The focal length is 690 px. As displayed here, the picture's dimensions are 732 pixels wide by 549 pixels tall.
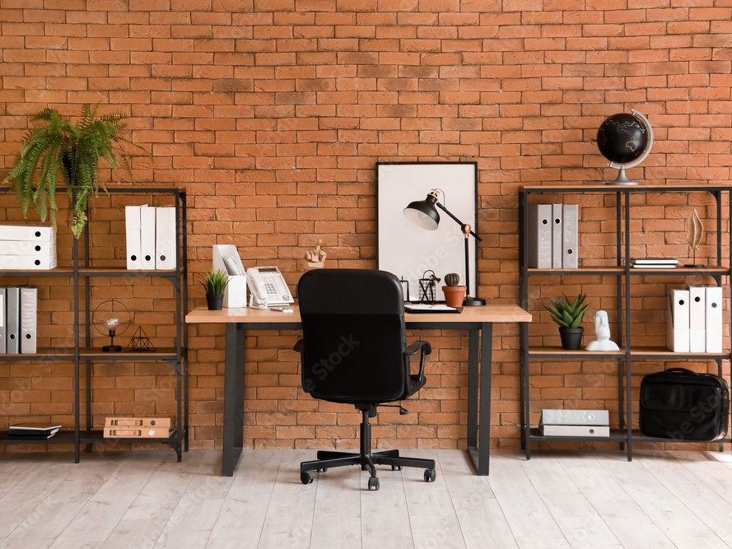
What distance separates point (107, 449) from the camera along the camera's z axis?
4.21 metres

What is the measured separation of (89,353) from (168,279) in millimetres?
636

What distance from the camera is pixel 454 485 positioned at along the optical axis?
11.9 feet

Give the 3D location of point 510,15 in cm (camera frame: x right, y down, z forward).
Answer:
(88, -158, 421)

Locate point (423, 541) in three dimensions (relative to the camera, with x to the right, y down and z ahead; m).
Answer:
(0.25, 1.15, 2.96)

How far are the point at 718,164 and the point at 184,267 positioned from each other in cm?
333

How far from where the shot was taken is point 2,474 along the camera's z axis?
379 cm

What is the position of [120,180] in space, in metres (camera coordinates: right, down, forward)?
(-1.52, -0.58, 4.22)

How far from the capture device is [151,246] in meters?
3.93

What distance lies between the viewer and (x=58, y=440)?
3.95 m

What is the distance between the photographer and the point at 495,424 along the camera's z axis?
14.2 ft

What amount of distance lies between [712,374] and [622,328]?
1.94 ft

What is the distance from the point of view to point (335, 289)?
3257 mm

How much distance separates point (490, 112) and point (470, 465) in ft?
6.96

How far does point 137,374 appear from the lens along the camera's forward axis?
4.27 meters

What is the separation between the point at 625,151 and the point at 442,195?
1070 millimetres

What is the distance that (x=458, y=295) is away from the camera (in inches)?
152

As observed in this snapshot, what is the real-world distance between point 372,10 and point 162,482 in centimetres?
300
